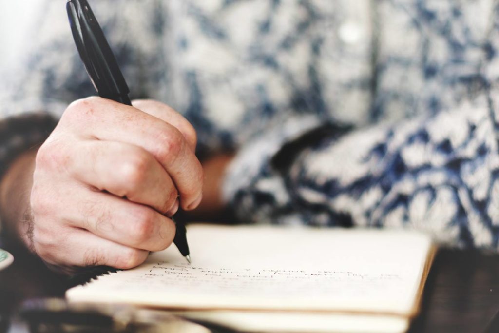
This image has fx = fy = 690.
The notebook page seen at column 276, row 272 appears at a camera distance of 35 cm.
